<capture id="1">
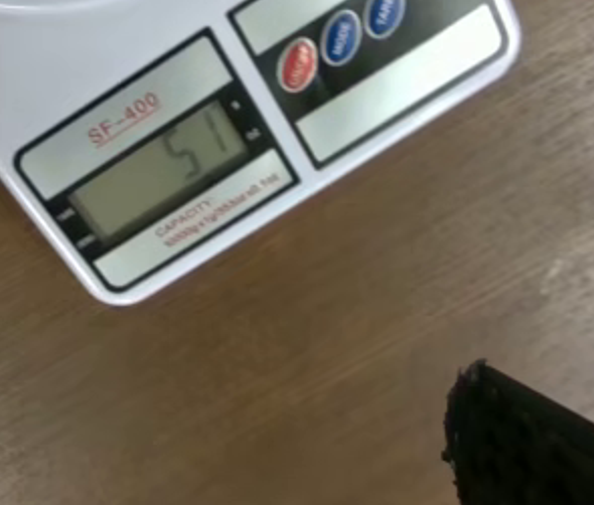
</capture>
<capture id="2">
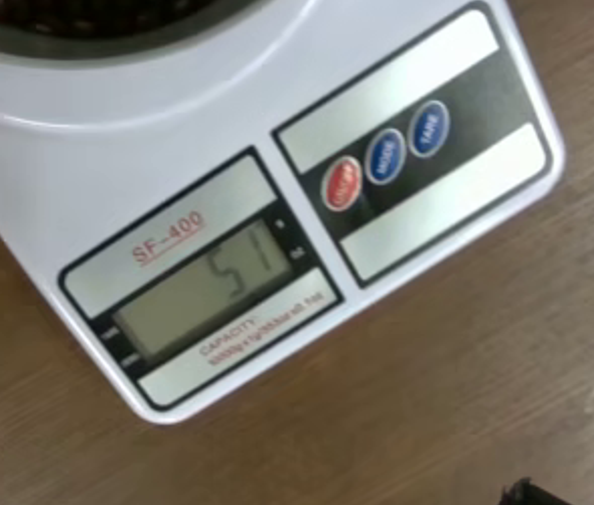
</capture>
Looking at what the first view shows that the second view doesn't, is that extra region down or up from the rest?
Down
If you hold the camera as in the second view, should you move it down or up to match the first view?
Down
